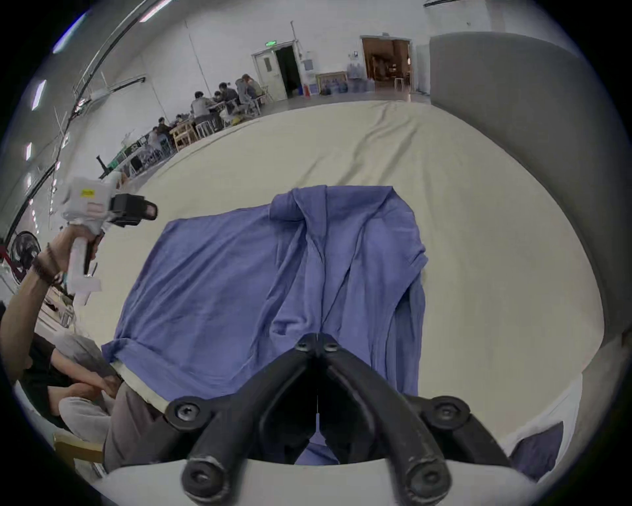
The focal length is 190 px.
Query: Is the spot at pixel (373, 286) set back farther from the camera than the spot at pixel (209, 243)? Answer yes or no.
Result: No.
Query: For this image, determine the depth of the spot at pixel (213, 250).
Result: ~285 mm.
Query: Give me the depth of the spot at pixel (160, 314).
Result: ~231 mm.
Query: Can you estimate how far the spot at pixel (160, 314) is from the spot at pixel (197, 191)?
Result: ~386 mm.
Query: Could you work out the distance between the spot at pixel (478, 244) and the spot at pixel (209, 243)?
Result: ~441 mm.
